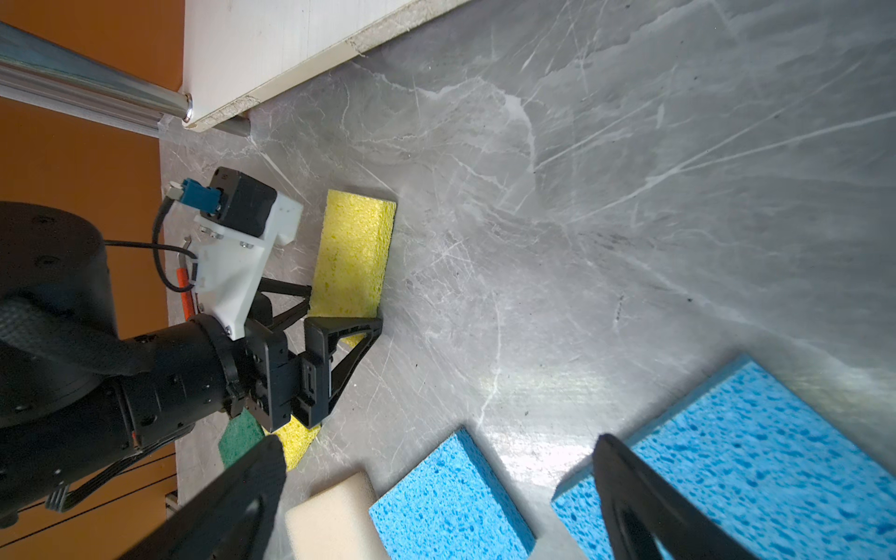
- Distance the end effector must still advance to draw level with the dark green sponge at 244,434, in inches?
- About 7.7 inches, forward only.
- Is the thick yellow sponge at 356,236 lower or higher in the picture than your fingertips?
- The thick yellow sponge at 356,236 is higher in the picture.
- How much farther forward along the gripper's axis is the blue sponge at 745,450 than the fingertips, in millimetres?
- 26 millimetres or so.
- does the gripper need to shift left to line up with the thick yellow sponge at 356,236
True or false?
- true
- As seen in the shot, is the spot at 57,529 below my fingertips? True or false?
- True.
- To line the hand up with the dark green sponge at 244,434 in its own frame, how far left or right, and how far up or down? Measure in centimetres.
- The gripper should go 23.9 centimetres to the left and 24.8 centimetres down.
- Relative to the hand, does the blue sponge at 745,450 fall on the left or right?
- I'd say right.
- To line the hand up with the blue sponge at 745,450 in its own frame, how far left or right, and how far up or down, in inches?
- The alignment correction needed for the blue sponge at 745,450 in the gripper's frame is 5.1 inches to the right and 1.3 inches down.
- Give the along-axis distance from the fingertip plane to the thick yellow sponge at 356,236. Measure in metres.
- Estimated 0.195 metres.
